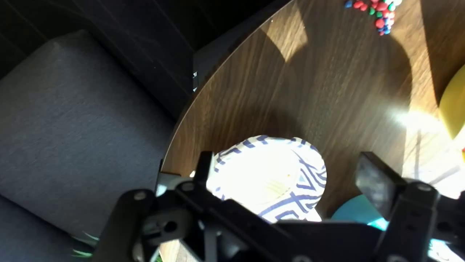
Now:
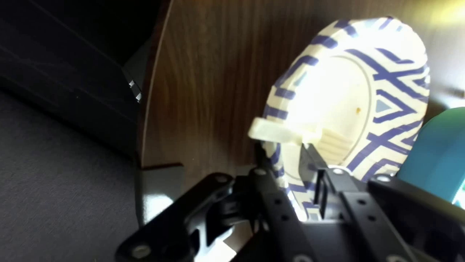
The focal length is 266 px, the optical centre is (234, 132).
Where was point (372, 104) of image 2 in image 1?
[298, 175]
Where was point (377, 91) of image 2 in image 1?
[301, 169]
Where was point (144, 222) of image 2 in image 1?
[155, 195]
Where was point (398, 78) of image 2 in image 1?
[311, 169]
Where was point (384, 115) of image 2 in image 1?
[301, 184]
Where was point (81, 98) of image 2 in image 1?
[157, 69]
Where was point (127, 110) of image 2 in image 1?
[188, 87]
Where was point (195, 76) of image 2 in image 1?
[196, 138]
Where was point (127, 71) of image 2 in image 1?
[196, 62]
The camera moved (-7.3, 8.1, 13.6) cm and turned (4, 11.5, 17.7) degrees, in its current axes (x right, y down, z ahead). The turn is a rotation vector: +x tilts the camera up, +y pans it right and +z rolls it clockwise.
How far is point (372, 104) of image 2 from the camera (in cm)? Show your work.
In image 1: (298, 175)
Lens distortion: small
With the camera's turn undone = (298, 175) rotated by (-4, -11.5, -17.7) degrees = (257, 179)
Shift in x = 257 - 372 = -115 px
Pixels from centre = 257 - 234 = 23 px
Depth = (focal length · move right - pixels from centre · move ahead) / shift = (266 · (-7.3) - 23 · 13.6) / (-115) = (-1941.8 - 312.8) / (-115) = -2254.6 / (-115) = 19.6 cm
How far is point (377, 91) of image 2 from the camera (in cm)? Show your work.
In image 1: (301, 169)
Lens distortion: small
With the camera's turn undone = (301, 169) rotated by (-4, -11.5, -17.7) degrees = (258, 173)
Shift in x = 258 - 377 = -119 px
Pixels from centre = 258 - 234 = 24 px
Depth = (focal length · move right - pixels from centre · move ahead) / shift = (266 · (-7.3) - 24 · 13.6) / (-119) = (-1941.8 - 326.4) / (-119) = -2268.2 / (-119) = 19.1 cm
